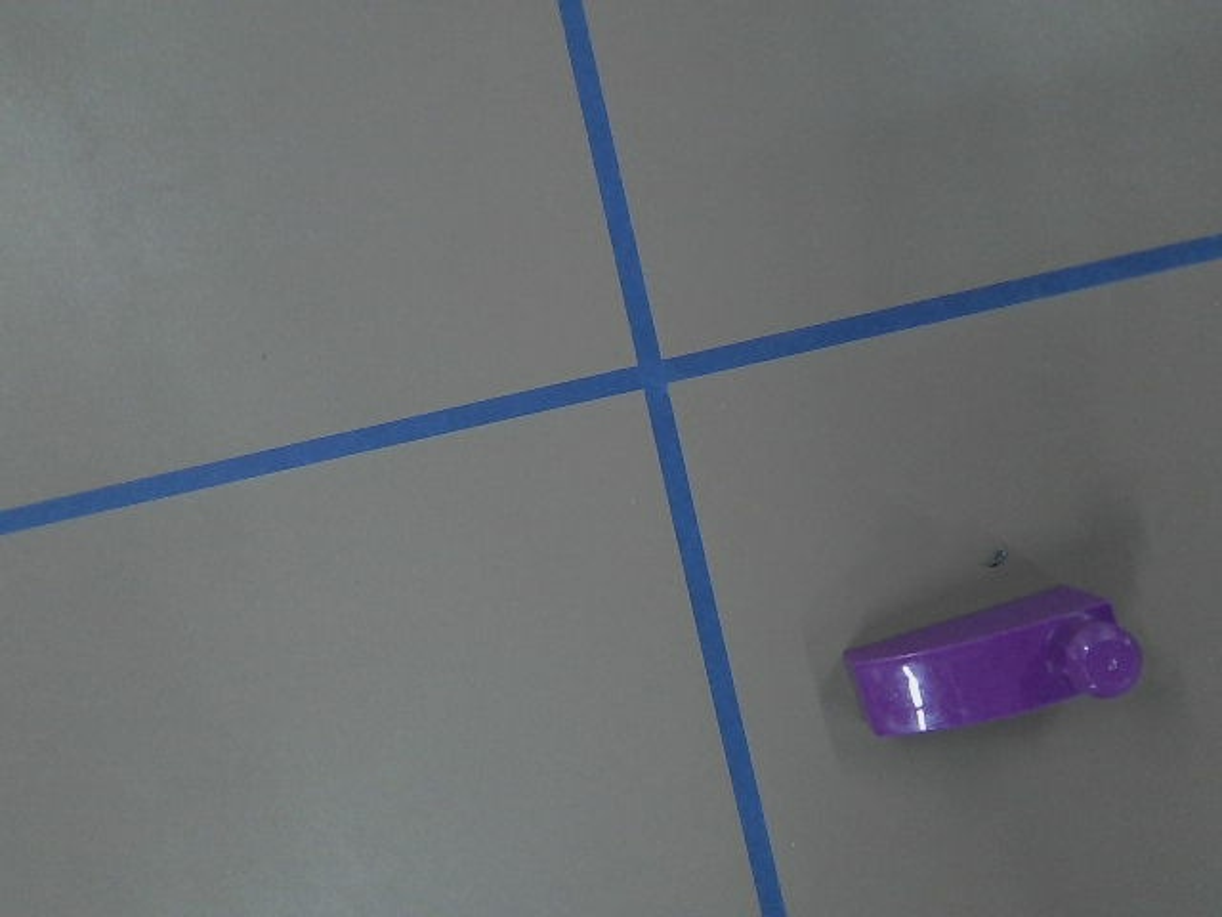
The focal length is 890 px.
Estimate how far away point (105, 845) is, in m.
0.390
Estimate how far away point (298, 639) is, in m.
0.389
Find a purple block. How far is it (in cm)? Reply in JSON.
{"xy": [993, 661], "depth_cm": 33.8}
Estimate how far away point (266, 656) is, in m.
0.390
